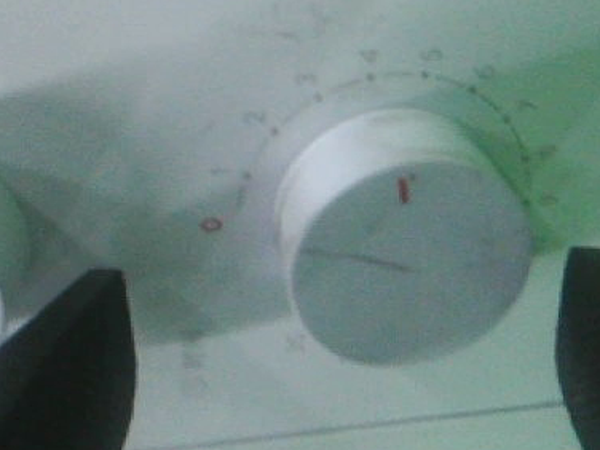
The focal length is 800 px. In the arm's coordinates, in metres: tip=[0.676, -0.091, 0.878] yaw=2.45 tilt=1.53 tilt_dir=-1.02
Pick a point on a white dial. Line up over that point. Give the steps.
White dial: pixel (404, 236)
Going straight down, the gripper lands at: (358, 316)
Error right in the picture: about 0.010 m
Error up in the picture: about 0.015 m
Picture right, in the arm's axes = (cos(yaw), sin(yaw)) = (cos(2.45), sin(2.45)) = (-0.770, 0.638)
Picture up, in the arm's axes = (-sin(yaw), cos(yaw)) = (-0.638, -0.770)
Move = error right * picture right + error up * picture up = 0.010 * (-0.770, 0.638) + 0.015 * (-0.638, -0.770) = (-0.017, -0.005) m
New position = tip + move = (0.676, -0.091) + (-0.017, -0.005) = (0.659, -0.096) m
Distance to move = sqrt((-0.017)^2 + (-0.005)^2) = 0.018 m
Lined up before moving (within 0.02 m)? 0.018 < 0.02, so yes
